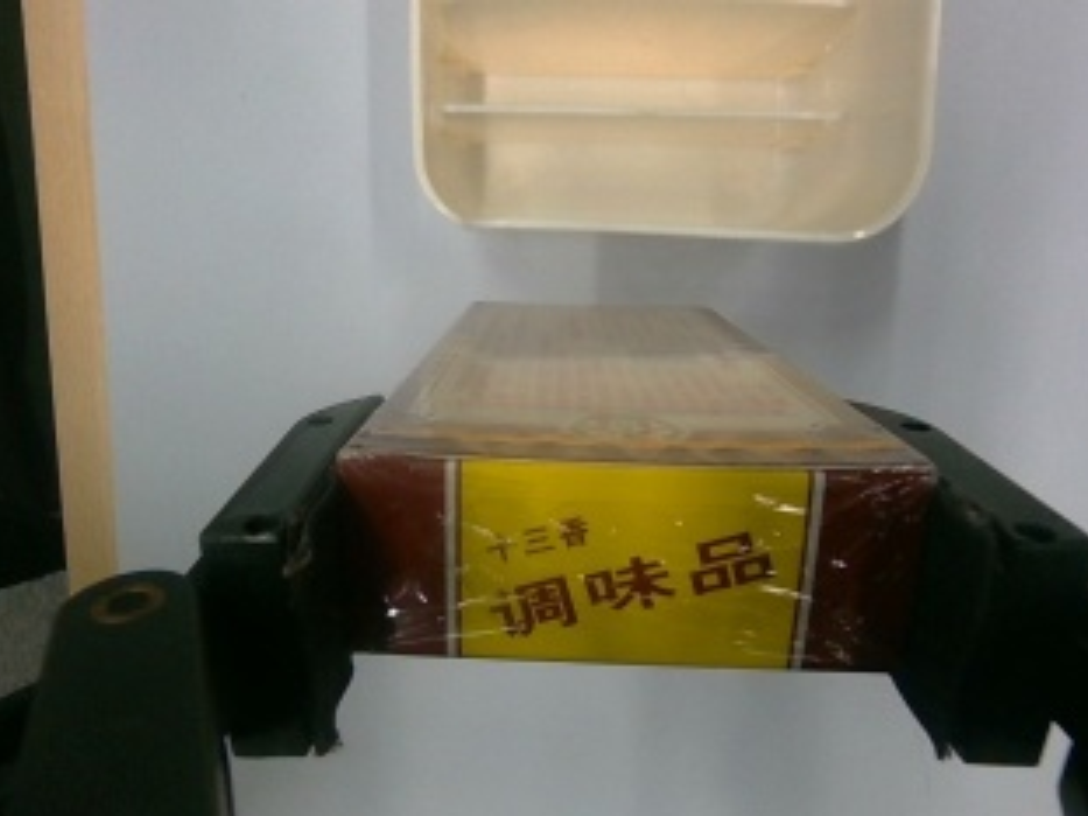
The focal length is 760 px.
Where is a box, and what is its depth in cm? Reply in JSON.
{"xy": [631, 502], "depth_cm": 7.6}
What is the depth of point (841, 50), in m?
0.23
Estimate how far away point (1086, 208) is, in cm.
29.2
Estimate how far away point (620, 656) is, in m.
0.08
